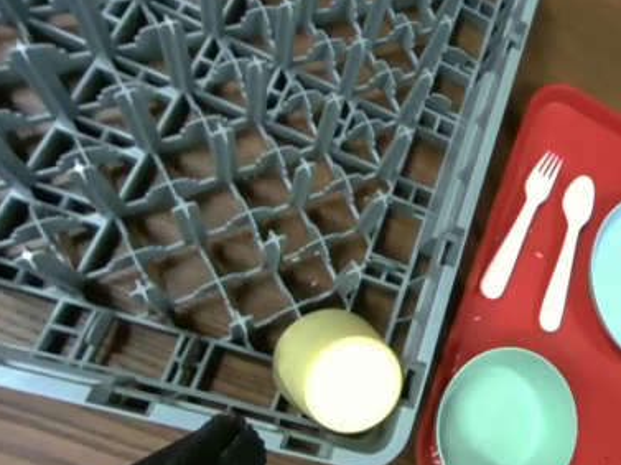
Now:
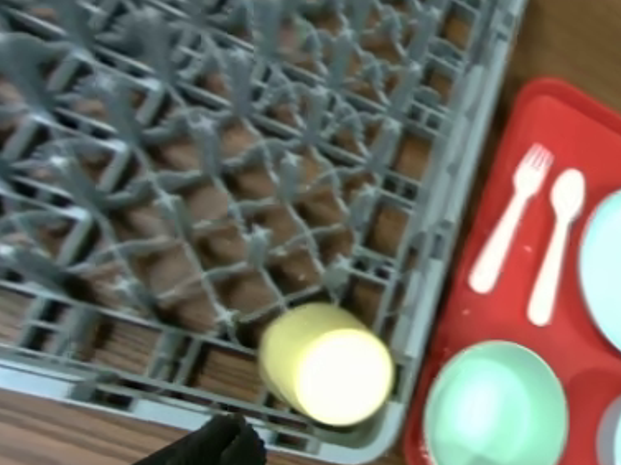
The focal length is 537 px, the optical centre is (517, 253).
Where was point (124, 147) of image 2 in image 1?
[142, 155]
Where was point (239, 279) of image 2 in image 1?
[253, 285]
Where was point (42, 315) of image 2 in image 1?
[61, 320]
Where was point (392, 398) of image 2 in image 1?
[404, 403]
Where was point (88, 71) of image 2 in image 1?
[109, 81]
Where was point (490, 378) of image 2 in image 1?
[500, 384]
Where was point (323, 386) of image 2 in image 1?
[334, 392]
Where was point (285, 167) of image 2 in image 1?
[299, 174]
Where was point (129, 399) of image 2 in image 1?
[146, 403]
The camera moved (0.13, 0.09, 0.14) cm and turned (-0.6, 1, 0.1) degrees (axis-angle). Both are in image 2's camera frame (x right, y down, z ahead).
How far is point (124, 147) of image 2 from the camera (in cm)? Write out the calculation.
Same point in image 1: (142, 155)
Lens distortion: small
With the camera's turn undone = (142, 155) rotated by (0.6, -1, -0.1) degrees = (127, 149)
Disparity in x = 127 − 124 = 3 px, too small to triangulate
Depth by eye ≈ 36.3 cm
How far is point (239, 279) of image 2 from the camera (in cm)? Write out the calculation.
Same point in image 1: (253, 285)
Lens distortion: small
With the camera's turn undone = (253, 285) rotated by (0.6, -1, -0.1) degrees = (241, 280)
Disparity in x = 241 − 239 = 2 px, too small to triangulate
Depth by eye ≈ 39.0 cm
